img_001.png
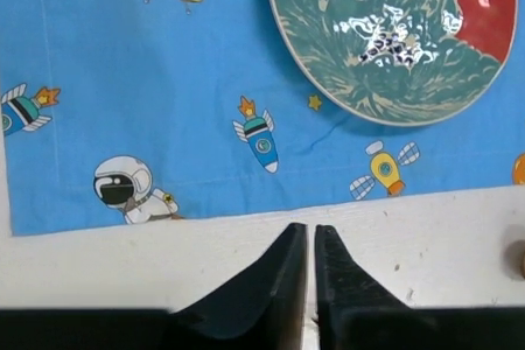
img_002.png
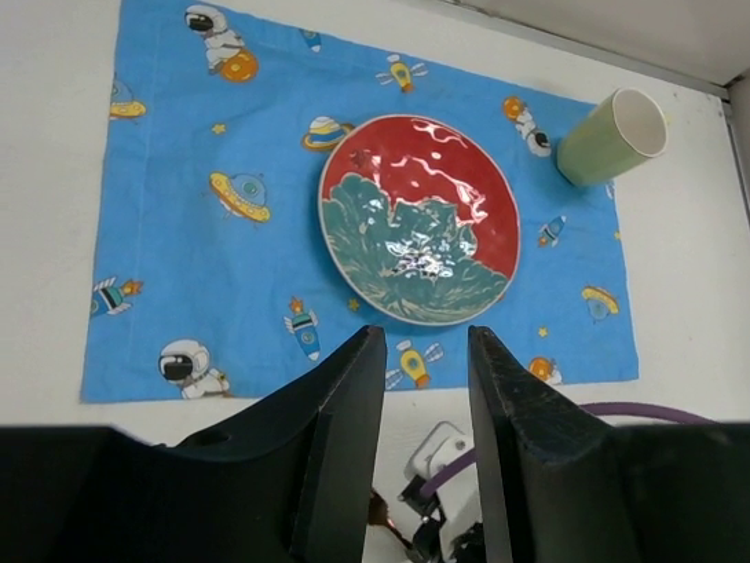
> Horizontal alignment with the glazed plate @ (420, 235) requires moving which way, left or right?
left
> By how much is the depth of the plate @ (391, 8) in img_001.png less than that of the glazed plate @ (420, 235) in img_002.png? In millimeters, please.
176
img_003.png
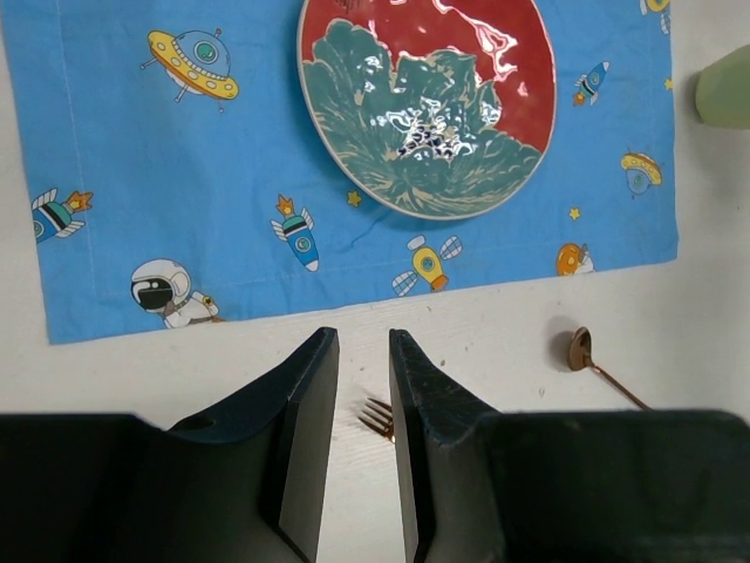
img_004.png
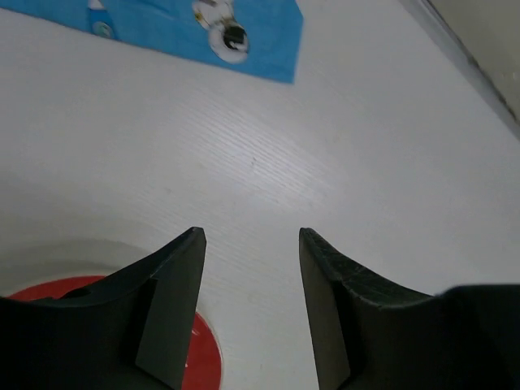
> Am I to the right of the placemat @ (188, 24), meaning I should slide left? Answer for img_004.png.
Yes.
